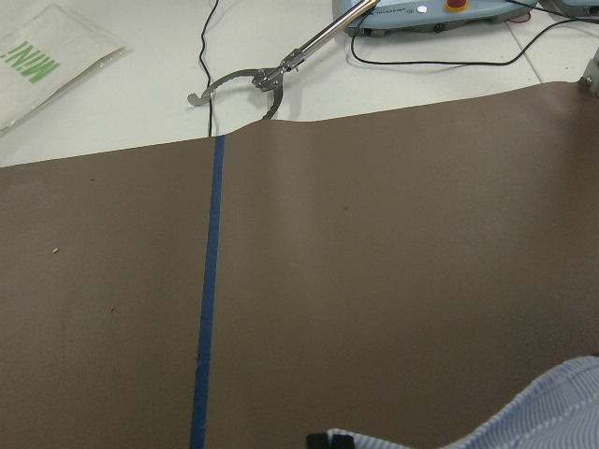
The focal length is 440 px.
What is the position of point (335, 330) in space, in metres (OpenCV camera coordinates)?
(0.026, 0.076, 0.320)

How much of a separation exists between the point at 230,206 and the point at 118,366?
0.162 m

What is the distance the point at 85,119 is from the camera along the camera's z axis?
68.4 cm

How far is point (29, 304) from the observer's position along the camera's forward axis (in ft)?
1.226

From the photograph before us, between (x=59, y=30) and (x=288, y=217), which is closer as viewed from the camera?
(x=288, y=217)

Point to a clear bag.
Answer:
(48,51)

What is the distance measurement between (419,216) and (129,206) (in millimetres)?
272

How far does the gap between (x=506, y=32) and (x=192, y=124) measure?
493 mm

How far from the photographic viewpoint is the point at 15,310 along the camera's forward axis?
1.223 feet

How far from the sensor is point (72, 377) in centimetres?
33.0

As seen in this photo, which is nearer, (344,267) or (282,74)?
(344,267)

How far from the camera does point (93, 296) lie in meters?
0.368

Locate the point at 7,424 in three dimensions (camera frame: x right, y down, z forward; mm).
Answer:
(-215, 145, 316)

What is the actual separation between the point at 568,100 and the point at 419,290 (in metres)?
0.251

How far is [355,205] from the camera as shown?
15.08 inches

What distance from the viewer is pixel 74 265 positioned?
391 millimetres

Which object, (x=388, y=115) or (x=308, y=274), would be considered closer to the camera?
(x=308, y=274)

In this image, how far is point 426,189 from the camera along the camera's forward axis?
0.382 metres
